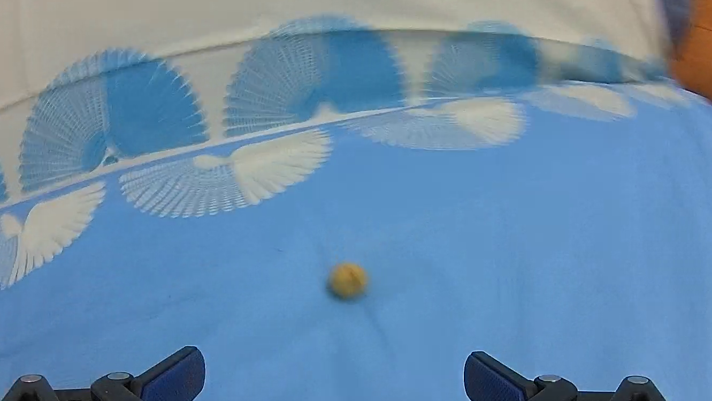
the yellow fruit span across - 29mm
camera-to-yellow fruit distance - 286mm
